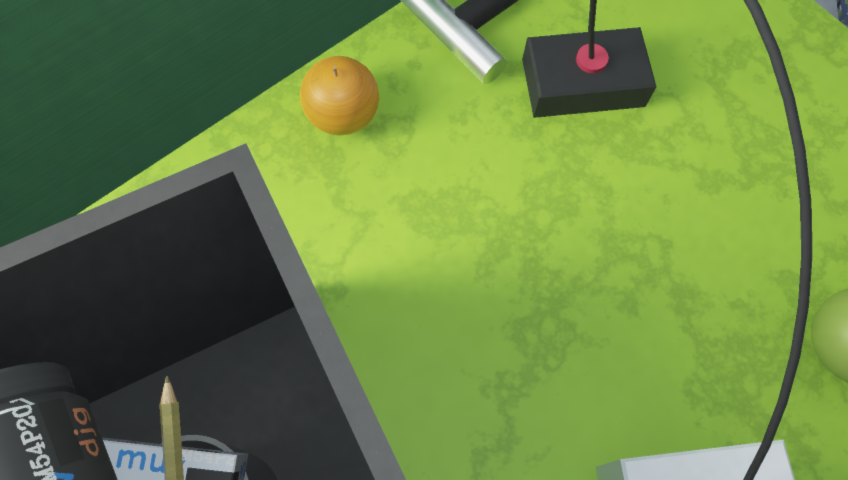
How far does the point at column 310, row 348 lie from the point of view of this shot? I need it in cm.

Estimated at 52.3 centimeters.

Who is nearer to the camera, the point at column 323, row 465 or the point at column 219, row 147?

It's the point at column 323, row 465.

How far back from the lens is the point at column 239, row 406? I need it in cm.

Around 50.8 centimeters.

